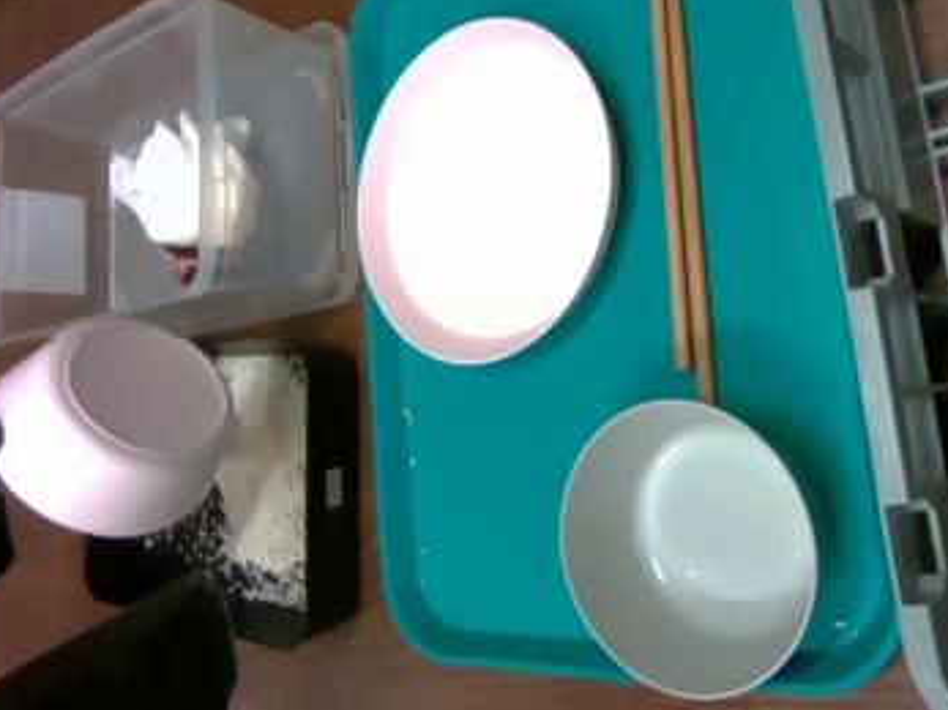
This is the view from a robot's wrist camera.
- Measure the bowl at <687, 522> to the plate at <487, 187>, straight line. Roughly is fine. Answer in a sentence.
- They're about 0.21 m apart.
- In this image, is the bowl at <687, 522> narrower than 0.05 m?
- Nope.
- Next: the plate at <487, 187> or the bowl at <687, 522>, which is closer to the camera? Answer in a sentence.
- The bowl is nearer.
